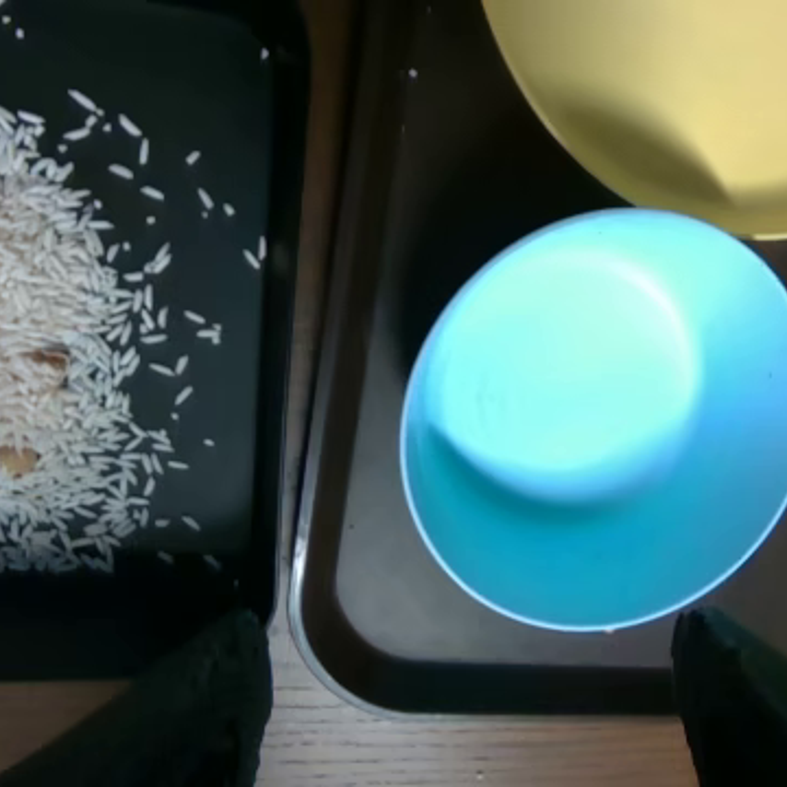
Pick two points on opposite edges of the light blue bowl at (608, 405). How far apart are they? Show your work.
Physical size: about 12.1 cm
Edge pixels: (451, 576), (764, 264)
Size in pixels = sqrt((764 - 451)^2 + (576 - 264)^2) = 442 px
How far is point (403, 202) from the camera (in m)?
0.21
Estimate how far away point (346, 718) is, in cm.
25.8
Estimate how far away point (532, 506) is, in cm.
24.3
